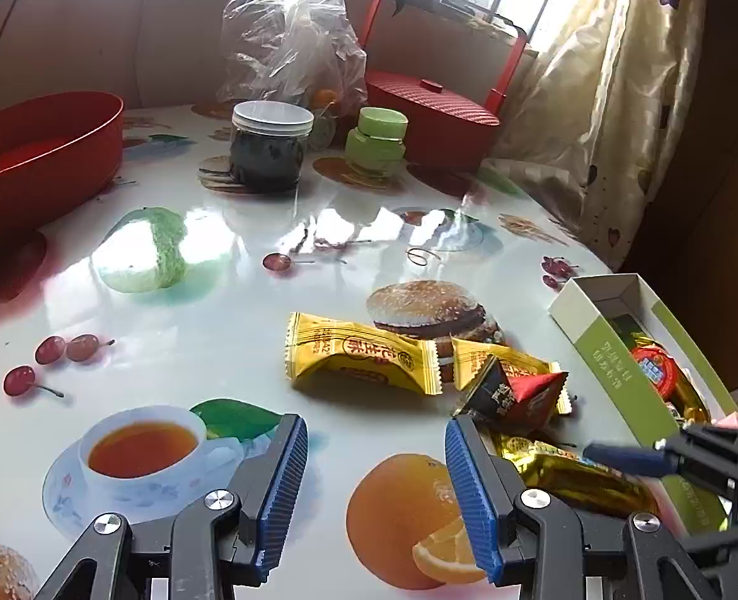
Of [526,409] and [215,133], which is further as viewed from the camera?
[215,133]

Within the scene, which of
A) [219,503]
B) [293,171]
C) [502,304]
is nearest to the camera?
[219,503]

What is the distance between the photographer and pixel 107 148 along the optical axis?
0.793 feet

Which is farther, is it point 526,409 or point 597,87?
point 597,87

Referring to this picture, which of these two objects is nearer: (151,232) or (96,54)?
(151,232)

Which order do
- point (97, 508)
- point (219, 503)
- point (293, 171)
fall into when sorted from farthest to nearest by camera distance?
point (293, 171) → point (97, 508) → point (219, 503)

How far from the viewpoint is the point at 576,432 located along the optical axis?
20.9 cm

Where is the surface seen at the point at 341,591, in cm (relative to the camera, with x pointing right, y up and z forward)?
(-1.1, -11.2, 11.8)

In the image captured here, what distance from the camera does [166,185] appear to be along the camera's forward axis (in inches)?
10.90

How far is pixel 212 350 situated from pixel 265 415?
1.77 inches

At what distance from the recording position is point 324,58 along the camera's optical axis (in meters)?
0.35

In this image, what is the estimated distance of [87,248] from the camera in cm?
20.5

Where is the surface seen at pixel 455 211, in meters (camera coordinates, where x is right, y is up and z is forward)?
(0.087, 0.089, 0.376)

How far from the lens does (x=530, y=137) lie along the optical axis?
0.73 metres

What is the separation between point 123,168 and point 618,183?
81.8 centimetres

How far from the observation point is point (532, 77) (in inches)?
27.13

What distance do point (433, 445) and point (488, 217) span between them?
28.0 cm

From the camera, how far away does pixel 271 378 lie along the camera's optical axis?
182 mm

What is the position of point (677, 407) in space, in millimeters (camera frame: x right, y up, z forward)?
(263, -86, 243)

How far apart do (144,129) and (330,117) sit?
211 millimetres

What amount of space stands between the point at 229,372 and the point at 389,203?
0.736 feet

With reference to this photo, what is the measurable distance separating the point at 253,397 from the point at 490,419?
0.12 m

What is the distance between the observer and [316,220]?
0.29 metres
